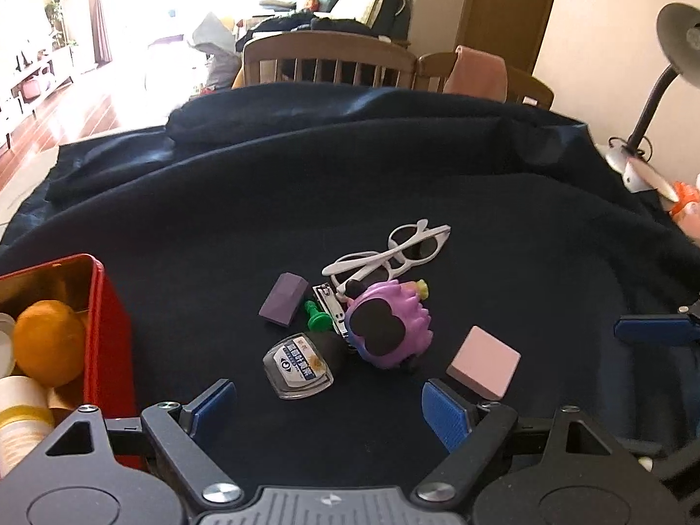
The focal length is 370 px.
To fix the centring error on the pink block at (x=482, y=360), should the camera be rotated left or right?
right

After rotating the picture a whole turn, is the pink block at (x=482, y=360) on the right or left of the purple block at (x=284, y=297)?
right

